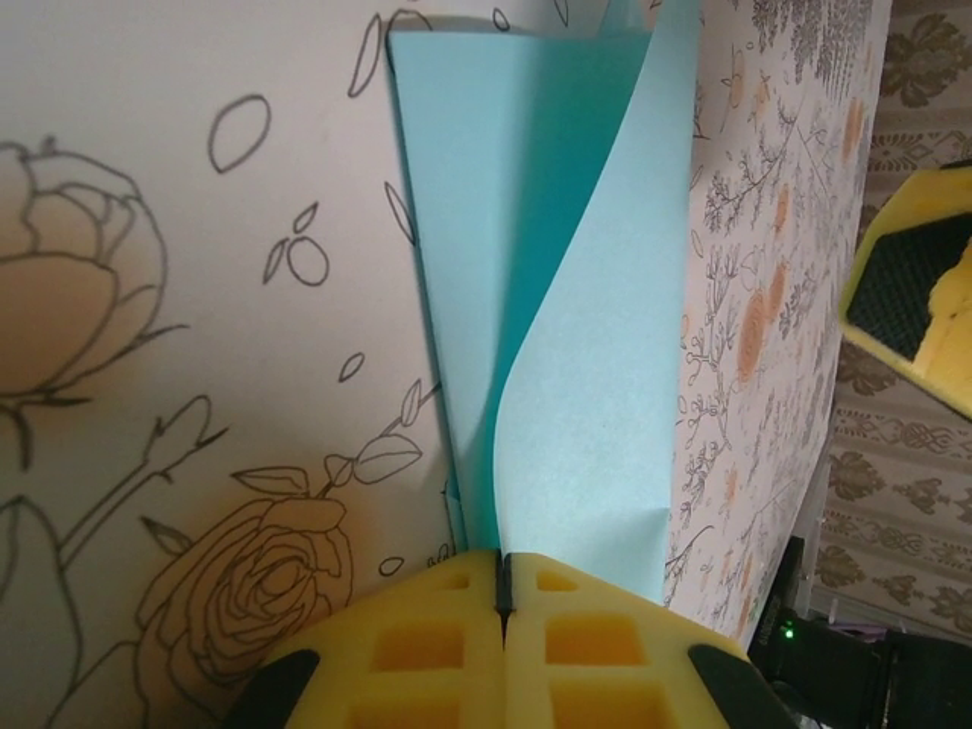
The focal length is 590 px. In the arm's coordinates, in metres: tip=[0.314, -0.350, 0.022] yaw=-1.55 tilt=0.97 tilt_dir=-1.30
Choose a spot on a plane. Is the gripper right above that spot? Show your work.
Plane: at (576, 348)
Going straight down, the gripper lands at: (469, 568)
Error right in the picture ≈ 0.020 m
Error up in the picture ≈ 0.035 m
Picture right, in the arm's axes = (cos(yaw), sin(yaw)) = (cos(-1.55), sin(-1.55)) = (0.021, -1.000)
Picture up, in the arm's axes = (-sin(yaw), cos(yaw)) = (1.000, 0.021)
Move = error right · picture right + error up · picture up = 0.020 · (0.021, -1.000) + 0.035 · (1.000, 0.021) = (0.035, -0.019) m
Goal = tip + move = (0.314, -0.350) + (0.035, -0.019) = (0.349, -0.369) m
Distance to move = √(0.035² + (-0.019)²) = 0.040 m
Lined up (within 0.02 m)? 0.040 ≥ 0.02, so no
